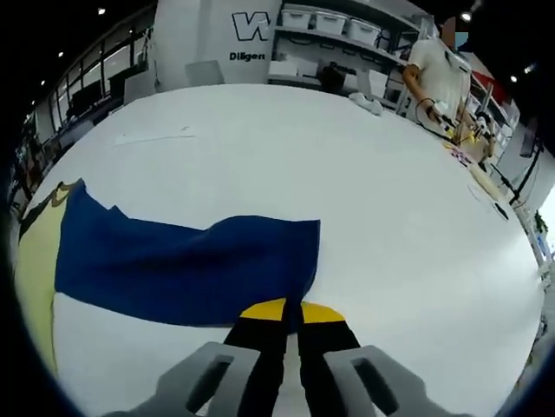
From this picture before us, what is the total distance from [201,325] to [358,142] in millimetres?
375

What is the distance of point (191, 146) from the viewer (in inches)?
9.56

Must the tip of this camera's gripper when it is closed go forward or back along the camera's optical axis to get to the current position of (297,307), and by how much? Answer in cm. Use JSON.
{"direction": "back", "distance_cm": 2.5}

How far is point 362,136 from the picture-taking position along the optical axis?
34.8cm

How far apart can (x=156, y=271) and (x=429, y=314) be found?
0.25m

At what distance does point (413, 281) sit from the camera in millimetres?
140

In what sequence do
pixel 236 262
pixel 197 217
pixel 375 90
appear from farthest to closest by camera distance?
pixel 375 90 > pixel 197 217 > pixel 236 262

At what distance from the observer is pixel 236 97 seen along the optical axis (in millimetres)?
459

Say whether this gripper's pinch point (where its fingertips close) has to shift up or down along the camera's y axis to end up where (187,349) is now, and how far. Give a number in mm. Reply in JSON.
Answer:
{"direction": "down", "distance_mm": 34}

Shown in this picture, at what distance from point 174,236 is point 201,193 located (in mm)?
60

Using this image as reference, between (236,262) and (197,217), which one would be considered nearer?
(236,262)

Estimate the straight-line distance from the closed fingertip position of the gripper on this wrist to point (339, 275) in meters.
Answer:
0.03

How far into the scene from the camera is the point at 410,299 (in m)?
0.13

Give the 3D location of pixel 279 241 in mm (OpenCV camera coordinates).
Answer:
(-6, 18, 137)

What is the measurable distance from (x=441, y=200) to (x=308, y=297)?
12.02 inches

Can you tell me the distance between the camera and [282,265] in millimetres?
126

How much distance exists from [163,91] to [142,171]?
241.8 cm

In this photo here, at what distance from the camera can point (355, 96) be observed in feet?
2.12

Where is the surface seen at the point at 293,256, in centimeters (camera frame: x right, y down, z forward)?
(0.4, 2.8, 12.9)

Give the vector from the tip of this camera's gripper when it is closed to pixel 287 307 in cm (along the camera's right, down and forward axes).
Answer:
(-1.1, 0.0, -2.6)

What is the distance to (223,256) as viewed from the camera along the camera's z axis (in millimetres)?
124

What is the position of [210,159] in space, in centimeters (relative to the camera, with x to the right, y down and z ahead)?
(-10.4, -7.8, 22.1)

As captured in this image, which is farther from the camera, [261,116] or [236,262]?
[261,116]

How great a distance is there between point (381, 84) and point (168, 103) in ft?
6.65

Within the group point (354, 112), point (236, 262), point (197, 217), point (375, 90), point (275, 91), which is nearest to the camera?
point (236, 262)

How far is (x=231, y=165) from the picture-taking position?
0.711 ft

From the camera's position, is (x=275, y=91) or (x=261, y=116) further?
(x=275, y=91)
